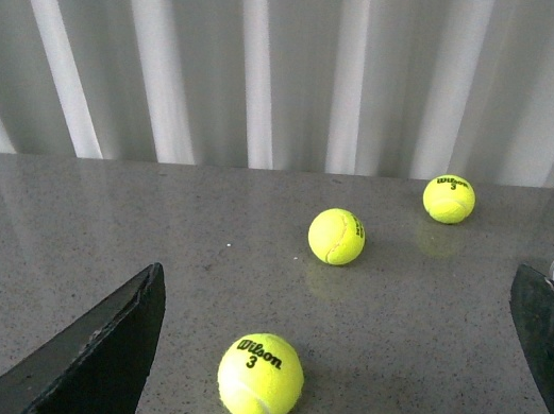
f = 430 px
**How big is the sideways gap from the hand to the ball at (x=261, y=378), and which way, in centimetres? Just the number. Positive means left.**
3.4

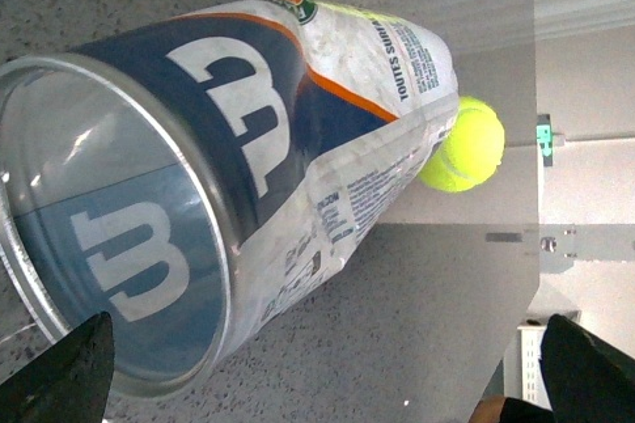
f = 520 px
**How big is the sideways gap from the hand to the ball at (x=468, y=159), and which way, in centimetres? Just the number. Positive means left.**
-12.1

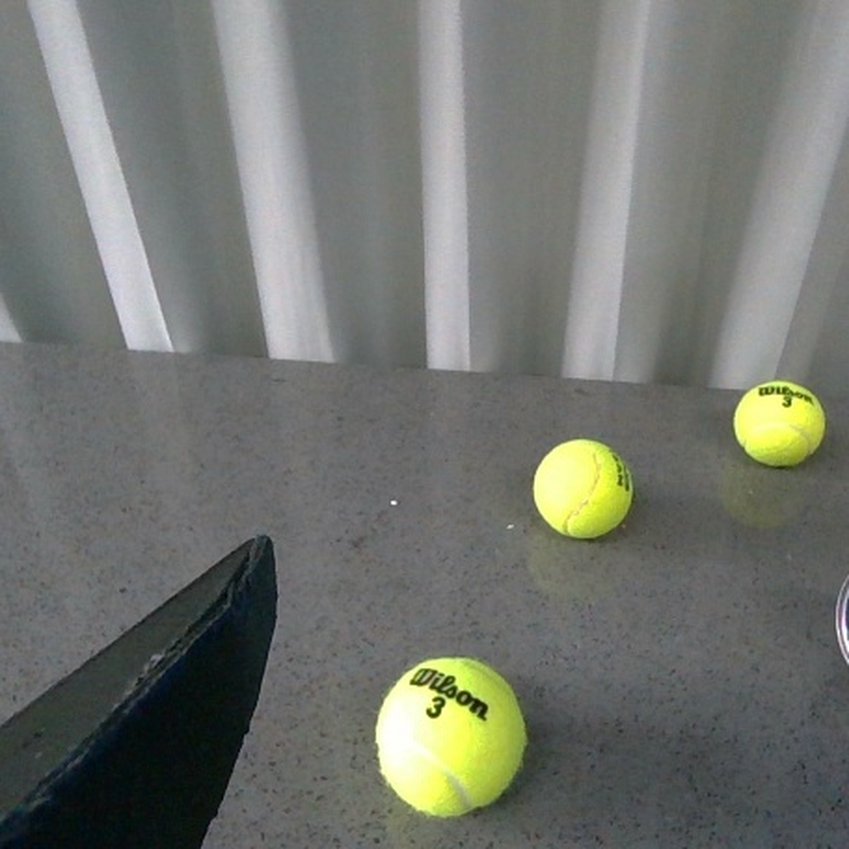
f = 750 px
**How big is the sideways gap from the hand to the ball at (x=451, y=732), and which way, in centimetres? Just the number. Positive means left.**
3.2

